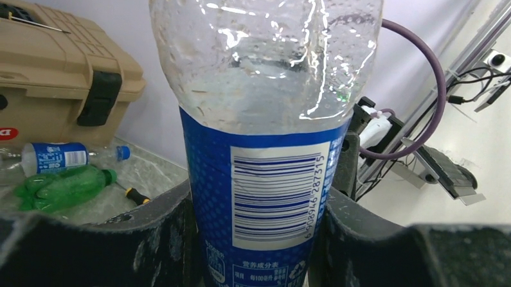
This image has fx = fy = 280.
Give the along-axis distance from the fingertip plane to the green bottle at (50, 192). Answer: 10.1 centimeters
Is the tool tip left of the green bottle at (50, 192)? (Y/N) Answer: N
